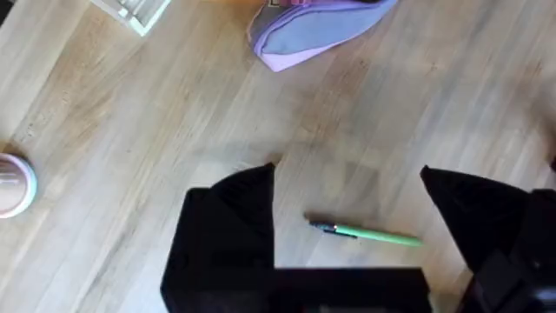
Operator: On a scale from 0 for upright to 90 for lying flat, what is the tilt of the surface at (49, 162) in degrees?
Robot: 90
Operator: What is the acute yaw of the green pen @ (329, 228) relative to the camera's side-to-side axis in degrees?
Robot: 10
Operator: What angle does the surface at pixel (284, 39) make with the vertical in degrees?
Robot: 18
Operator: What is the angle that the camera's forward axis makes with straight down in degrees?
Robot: 4
